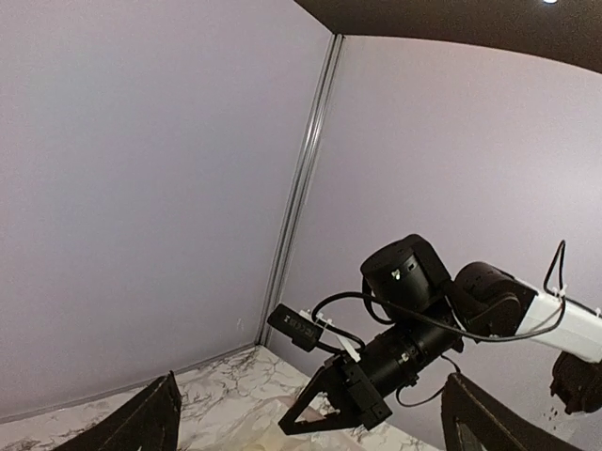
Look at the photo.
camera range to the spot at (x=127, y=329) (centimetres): 56.9
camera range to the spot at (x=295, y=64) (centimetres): 73.3
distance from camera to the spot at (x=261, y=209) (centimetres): 79.8
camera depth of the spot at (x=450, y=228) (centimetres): 65.6
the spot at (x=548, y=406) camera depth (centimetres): 49.9
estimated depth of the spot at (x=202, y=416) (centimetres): 57.2
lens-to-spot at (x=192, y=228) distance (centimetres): 64.6
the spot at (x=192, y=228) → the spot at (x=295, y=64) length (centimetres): 48.0
